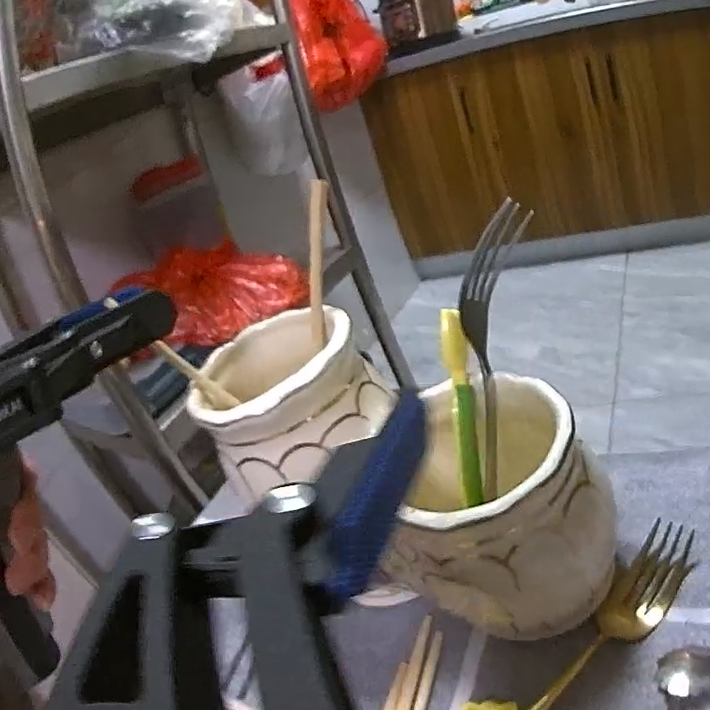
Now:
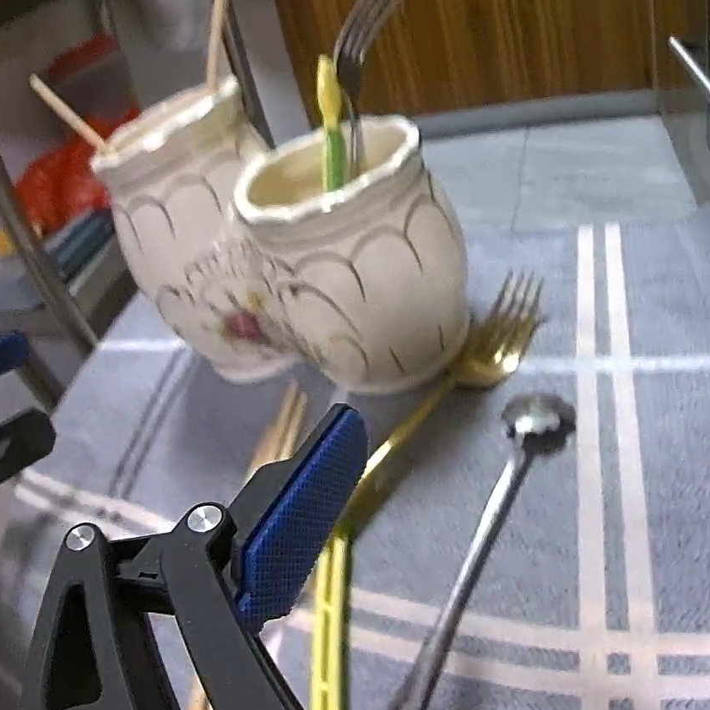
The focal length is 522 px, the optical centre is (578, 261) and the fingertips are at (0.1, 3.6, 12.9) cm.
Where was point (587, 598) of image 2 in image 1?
out of view
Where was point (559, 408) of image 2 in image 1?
out of view
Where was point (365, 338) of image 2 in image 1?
[517, 617]
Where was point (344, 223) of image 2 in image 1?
[501, 528]
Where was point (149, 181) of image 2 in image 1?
[261, 445]
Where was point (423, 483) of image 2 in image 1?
out of view
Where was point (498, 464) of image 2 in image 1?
out of view
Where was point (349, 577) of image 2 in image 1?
out of view
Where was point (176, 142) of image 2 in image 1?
[290, 409]
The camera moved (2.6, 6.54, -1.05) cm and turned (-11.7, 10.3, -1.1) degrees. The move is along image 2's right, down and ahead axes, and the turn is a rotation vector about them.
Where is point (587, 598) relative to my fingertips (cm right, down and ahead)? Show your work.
Match in image 1: out of view, so can't triangulate
Depth by eye: about 13.8 cm
Right of the camera: about 0.3 cm
Down from the camera: about 10.6 cm
From the fingertips = (right, down, depth) - fingertips = (0.3, 10.6, 13.8) - (0.1, 3.6, 12.9) = (0.2, 7.0, 0.9) cm
Is that point where the fingertips would close? no
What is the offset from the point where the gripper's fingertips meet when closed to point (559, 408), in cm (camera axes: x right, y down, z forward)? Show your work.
Match in image 1: out of view, so can't triangulate
Depth by eye: about 20.0 cm
Right of the camera: about -0.8 cm
Down from the camera: about 5.8 cm
From the fingertips = (right, down, depth) - fingertips = (-0.8, 5.8, 20.0) - (0.1, 3.6, 12.9) = (-0.9, 2.2, 7.1) cm
Is that point where the fingertips would close? no
